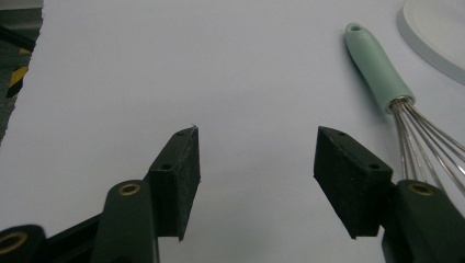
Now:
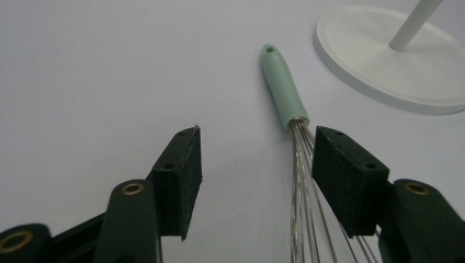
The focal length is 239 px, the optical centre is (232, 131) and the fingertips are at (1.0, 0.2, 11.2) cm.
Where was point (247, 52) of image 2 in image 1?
[327, 32]
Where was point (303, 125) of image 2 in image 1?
[409, 104]
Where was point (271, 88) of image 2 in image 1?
[360, 67]
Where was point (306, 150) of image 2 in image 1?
[417, 131]
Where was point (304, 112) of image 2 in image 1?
[408, 91]
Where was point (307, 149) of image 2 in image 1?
[419, 130]
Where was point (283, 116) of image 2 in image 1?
[379, 96]
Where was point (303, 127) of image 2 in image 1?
[410, 107]
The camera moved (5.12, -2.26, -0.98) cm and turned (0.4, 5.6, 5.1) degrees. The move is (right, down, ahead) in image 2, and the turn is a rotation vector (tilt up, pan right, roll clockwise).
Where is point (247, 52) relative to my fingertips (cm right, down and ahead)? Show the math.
Match in image 1: (327, 32)
Lens distortion: small
With the camera's turn undone = (327, 32) rotated by (-0.4, -5.6, -5.1) degrees = (292, 30)
Disparity in x = 292 - 247 = 45 px
Pixels from centre = 292 - 232 = 60 px
Depth = (focal length * move right - pixels from centre * move ahead) / disparity = (239 * 5.12 - 60 * (-0.98)) / 45 = (1223.68 - (-58.8)) / 45 = 1282.48 / 45 = 28.5 cm
Right of the camera = (x - centre x) * depth / focal length = (247 - 232) * 28.5 / 239 = 1.8 cm
Down from the camera = (y - centre y) * depth / focal length = (52 - 131) * 28.5 / 239 = -9.4 cm
From the fingertips = (right, down, depth) - fingertips = (1.8, -9.4, 28.5) - (1.0, 0.2, 11.2) = (0.8, -9.6, 17.3) cm
If I closed now, would that point be between the fingertips? no
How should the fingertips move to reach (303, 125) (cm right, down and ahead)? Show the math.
Match in image 1: (409, 104)
Lens distortion: small
With the camera's turn undone = (409, 104) rotated by (-0.4, -5.6, -5.1) degrees = (372, 94)
Disparity in x = 372 - 303 = 69 px
Pixels from centre = 372 - 232 = 140 px
Depth = (focal length * move right - pixels from centre * move ahead) / disparity = (239 * 5.12 - 140 * (-0.98)) / 69 = (1223.68 - (-137.2)) / 69 = 1360.88 / 69 = 19.7 cm
Right of the camera = (x - centre x) * depth / focal length = (303 - 232) * 19.7 / 239 = 5.9 cm
Down from the camera = (y - centre y) * depth / focal length = (125 - 131) * 19.7 / 239 = -0.5 cm
From the fingertips = (right, down, depth) - fingertips = (5.9, -0.5, 19.7) - (1.0, 0.2, 11.2) = (4.9, -0.7, 8.5) cm
If I closed now, would that point be between the fingertips? no
